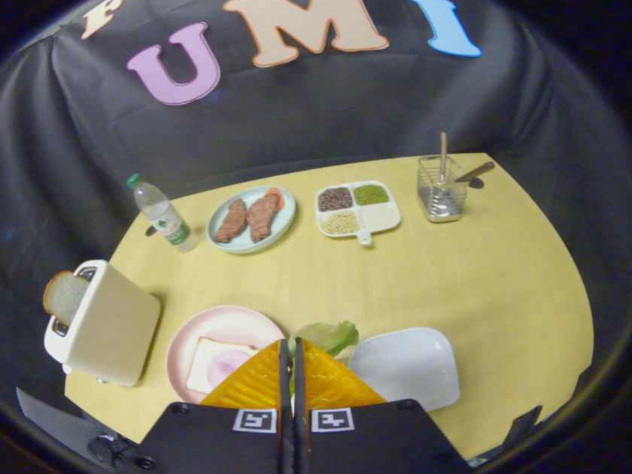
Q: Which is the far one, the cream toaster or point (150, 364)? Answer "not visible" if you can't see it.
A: point (150, 364)
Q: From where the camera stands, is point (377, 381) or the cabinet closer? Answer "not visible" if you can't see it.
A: not visible
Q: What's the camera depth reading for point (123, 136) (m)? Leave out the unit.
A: 0.597
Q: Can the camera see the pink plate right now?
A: Yep
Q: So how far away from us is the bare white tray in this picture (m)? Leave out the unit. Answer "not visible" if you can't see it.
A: 0.262
